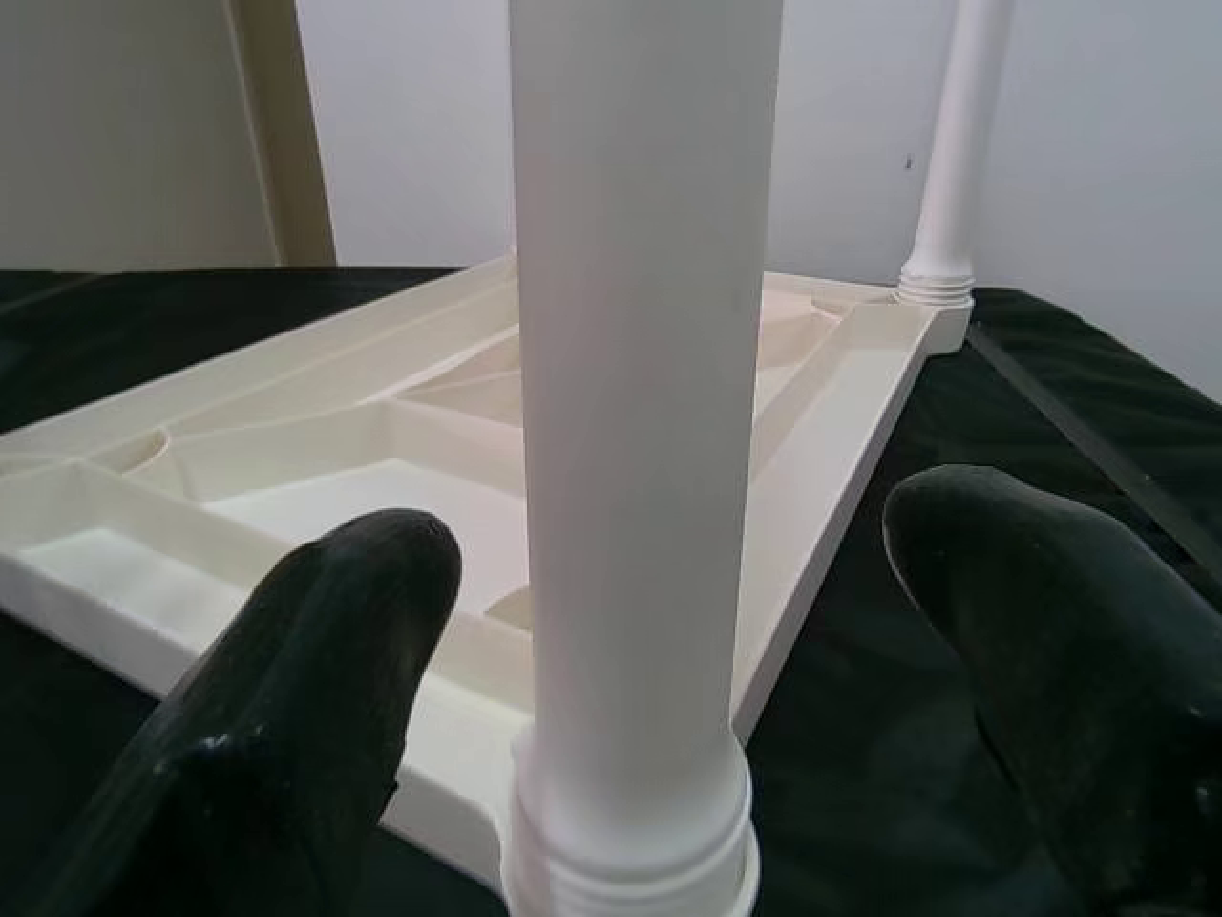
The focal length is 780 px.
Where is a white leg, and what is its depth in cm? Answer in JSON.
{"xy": [642, 96], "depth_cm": 8.0}
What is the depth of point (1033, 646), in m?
0.07
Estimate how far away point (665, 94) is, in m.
0.08
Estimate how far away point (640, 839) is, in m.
0.11
